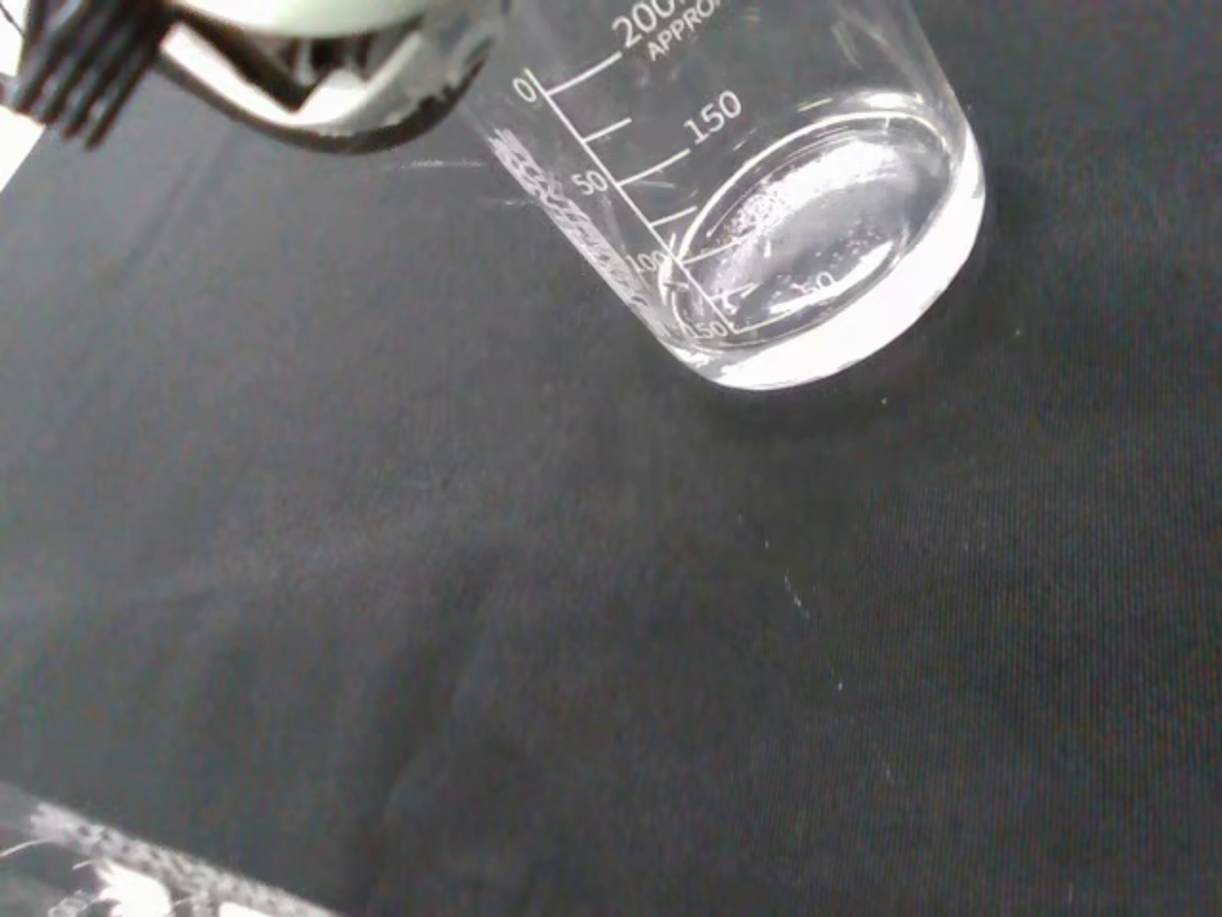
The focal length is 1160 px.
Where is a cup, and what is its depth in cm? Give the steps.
Pixel: (764, 211)
Edge pixels: (529, 195), (984, 195)
Apparent span = 984 - 529 = 455 px
True span ≈ 7.7 cm
Distance = focal length · true span / apparent span = 1160 · 7.7 / 455 = 19.6 cm
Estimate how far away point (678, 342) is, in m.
0.208
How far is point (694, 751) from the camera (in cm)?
17.4
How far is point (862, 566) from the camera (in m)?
0.175
